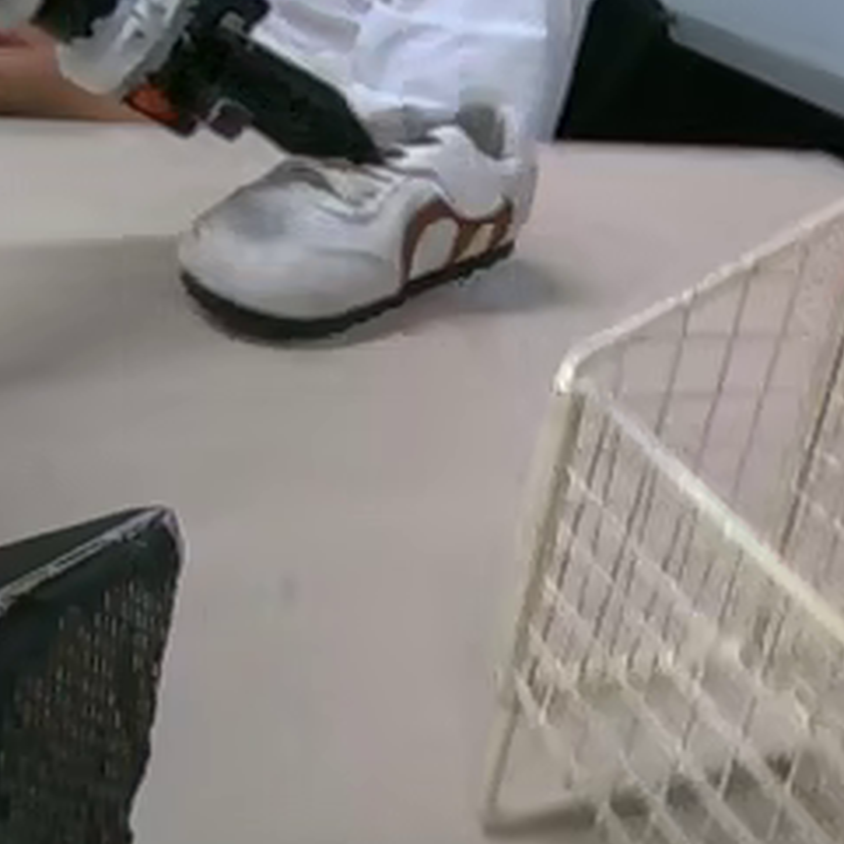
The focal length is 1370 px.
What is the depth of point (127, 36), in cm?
43.9
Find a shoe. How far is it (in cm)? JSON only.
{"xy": [316, 250], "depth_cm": 47.4}
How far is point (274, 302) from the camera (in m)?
0.47
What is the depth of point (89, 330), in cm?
44.4
